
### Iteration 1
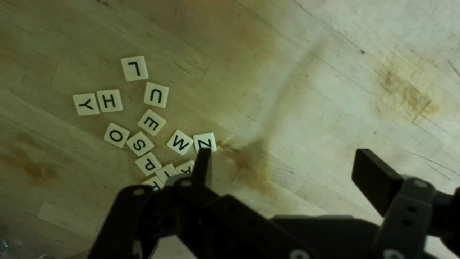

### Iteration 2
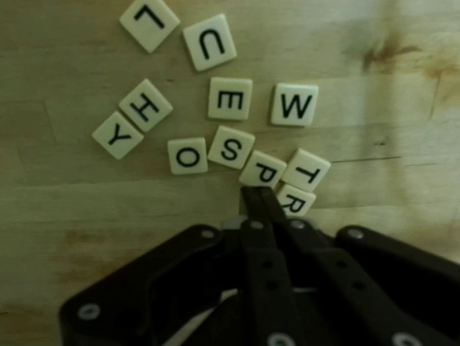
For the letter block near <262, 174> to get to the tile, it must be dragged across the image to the left.
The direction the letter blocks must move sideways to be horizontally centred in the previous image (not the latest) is right.
